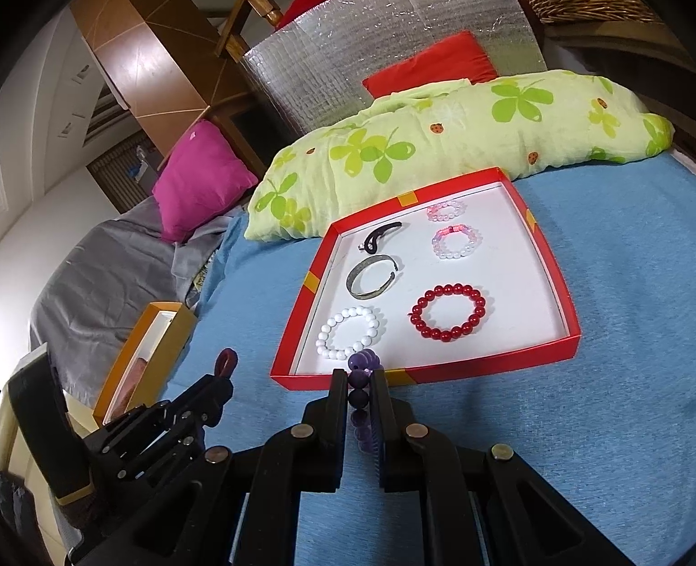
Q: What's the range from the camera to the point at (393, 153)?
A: About 380mm.
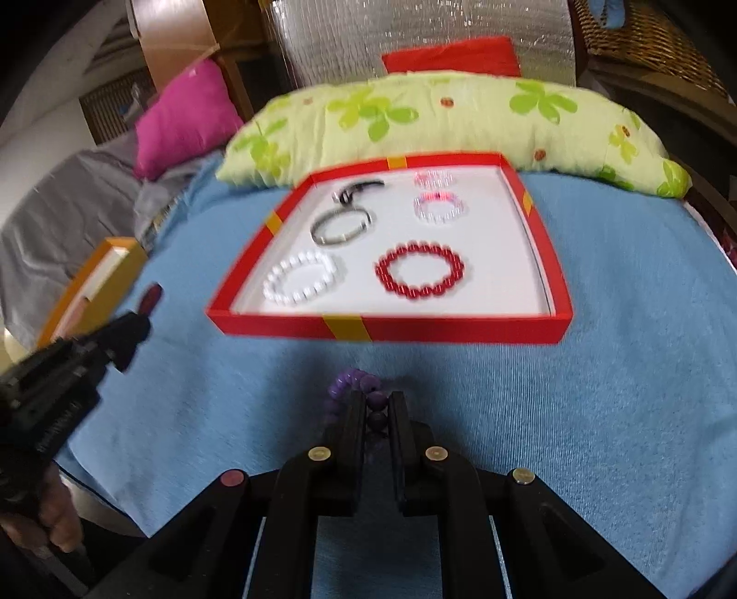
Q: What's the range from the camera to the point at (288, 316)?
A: About 182mm.
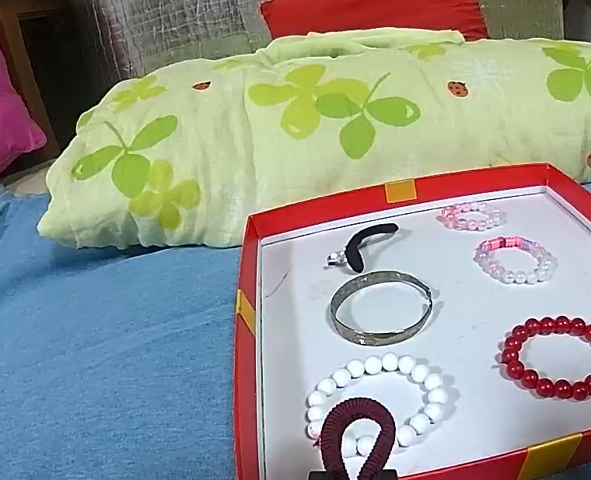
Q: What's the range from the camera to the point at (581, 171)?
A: About 390mm.
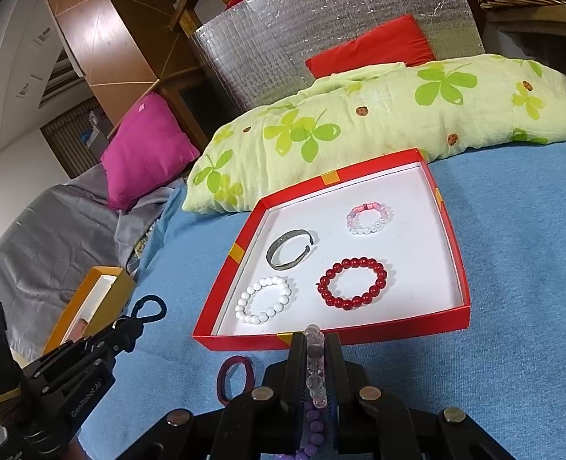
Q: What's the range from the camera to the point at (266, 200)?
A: About 460mm.
